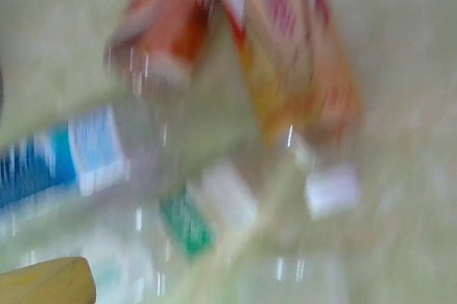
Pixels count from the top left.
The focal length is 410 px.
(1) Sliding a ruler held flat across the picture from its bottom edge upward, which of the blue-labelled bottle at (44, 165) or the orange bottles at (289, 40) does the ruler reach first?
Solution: The blue-labelled bottle.
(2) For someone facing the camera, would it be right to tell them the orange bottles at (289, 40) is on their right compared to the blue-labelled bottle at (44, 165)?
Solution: No.
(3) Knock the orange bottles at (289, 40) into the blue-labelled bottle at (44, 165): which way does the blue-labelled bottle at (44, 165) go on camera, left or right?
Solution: Left.
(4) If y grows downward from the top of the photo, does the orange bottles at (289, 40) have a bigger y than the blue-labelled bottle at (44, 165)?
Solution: No.
